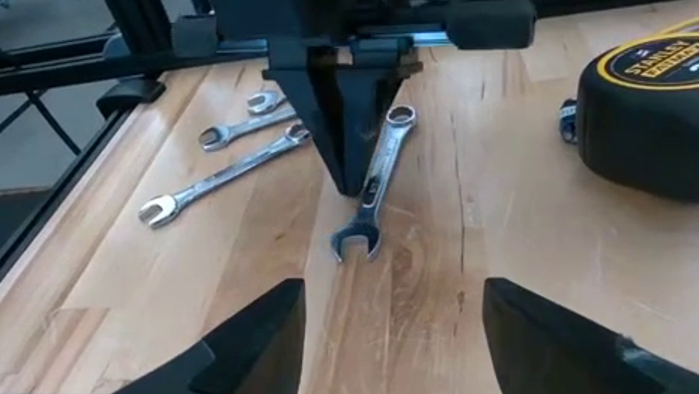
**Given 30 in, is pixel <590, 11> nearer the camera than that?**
yes

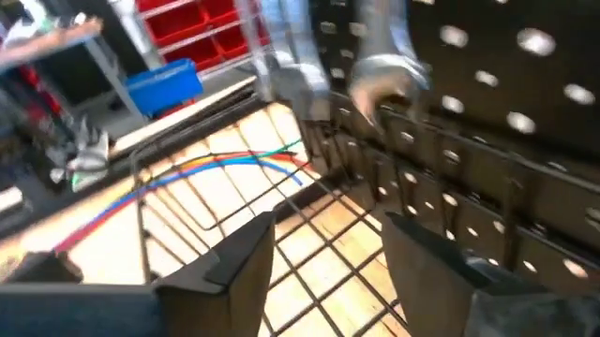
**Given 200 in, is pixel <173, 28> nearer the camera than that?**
yes

